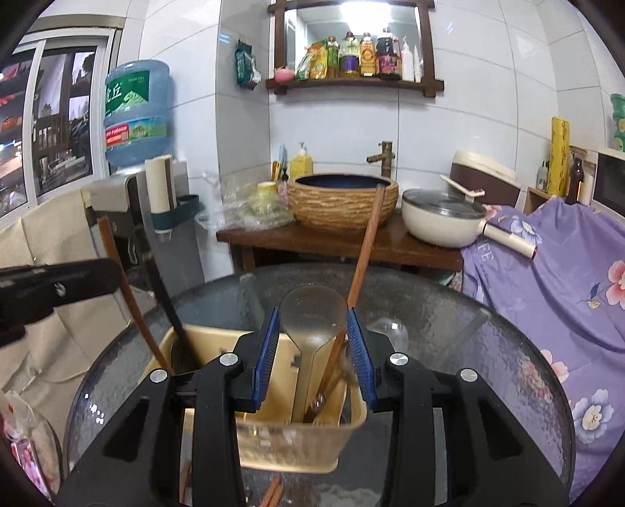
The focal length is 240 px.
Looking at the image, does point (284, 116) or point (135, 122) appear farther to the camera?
point (284, 116)

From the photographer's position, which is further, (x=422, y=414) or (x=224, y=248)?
(x=224, y=248)

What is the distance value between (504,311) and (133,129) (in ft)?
3.99

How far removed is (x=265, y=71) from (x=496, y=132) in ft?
3.56

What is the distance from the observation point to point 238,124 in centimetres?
80.0

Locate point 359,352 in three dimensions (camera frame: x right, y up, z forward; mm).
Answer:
(19, -40, 89)

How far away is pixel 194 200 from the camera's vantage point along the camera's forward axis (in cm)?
74.0

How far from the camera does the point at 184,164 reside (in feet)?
2.53

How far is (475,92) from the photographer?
27.01 inches

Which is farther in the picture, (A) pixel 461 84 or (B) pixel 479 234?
(A) pixel 461 84

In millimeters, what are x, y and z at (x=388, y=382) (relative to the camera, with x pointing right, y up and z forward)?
(26, -45, 71)

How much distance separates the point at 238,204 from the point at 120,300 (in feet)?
2.39

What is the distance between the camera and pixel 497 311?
48.1 centimetres

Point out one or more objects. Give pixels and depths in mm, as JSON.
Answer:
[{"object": "brown chopstick", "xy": [364, 257], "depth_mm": 155}, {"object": "woven basin", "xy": [343, 198], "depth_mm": 649}, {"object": "wooden stand", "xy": [331, 242], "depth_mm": 688}, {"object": "translucent spoon", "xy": [312, 316], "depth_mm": 121}]

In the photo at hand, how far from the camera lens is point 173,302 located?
1.409 feet

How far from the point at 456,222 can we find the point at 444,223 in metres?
0.03

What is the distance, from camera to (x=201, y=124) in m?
0.69

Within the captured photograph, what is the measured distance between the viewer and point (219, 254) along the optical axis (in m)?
0.91
